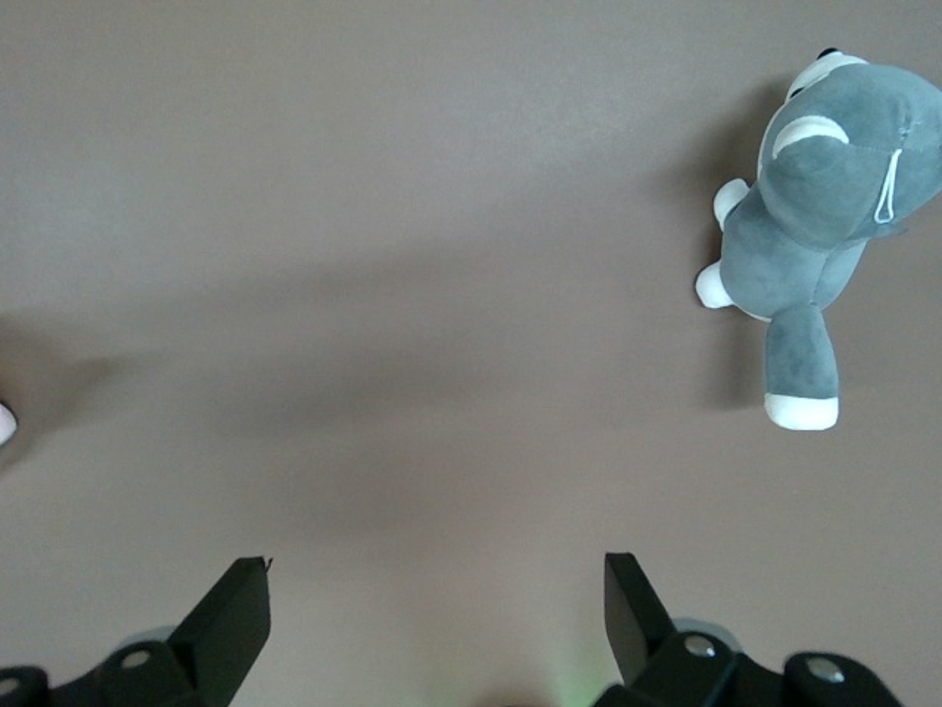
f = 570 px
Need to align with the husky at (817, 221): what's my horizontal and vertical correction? 24.7 centimeters to the right; 12.5 centimeters up
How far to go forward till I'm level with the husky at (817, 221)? 23.5 centimeters
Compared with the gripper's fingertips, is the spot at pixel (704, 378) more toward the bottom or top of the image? top
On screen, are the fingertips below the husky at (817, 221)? yes
